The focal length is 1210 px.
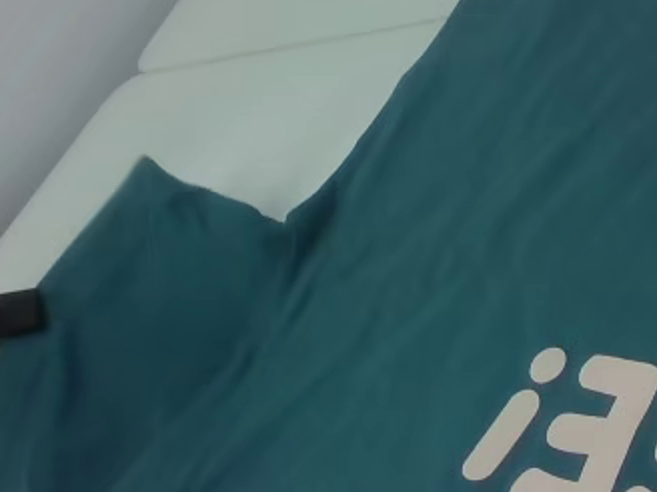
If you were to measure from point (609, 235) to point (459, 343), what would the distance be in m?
0.07

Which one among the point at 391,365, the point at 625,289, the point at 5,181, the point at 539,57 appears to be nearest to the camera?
the point at 625,289

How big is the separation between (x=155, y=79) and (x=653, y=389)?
21.93 inches

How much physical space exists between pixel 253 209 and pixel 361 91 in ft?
0.31

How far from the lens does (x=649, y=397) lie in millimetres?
359

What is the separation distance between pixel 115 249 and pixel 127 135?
25.4cm

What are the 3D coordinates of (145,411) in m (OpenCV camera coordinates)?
(-0.080, 0.073, 0.536)

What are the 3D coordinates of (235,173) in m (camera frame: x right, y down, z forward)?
(-0.051, -0.040, 0.662)

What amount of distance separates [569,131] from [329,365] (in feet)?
0.43

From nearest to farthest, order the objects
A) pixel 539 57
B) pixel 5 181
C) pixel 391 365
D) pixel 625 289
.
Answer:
pixel 625 289 < pixel 391 365 < pixel 539 57 < pixel 5 181

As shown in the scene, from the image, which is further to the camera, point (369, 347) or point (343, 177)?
point (343, 177)

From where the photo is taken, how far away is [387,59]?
62.2 cm

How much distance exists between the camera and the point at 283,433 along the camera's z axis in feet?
1.54

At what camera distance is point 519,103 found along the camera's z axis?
19.93 inches

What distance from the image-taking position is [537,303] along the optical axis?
41.9cm

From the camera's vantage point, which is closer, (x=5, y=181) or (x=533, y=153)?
(x=533, y=153)

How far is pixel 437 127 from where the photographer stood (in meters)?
0.54

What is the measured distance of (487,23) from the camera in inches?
22.32

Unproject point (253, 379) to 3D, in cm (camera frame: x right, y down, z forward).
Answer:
(-3.1, 5.5, 50.2)

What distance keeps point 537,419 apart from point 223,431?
156mm

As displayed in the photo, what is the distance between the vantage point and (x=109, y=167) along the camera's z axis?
2.617ft

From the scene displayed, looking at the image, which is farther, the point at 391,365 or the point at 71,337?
the point at 71,337

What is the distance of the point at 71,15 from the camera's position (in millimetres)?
913
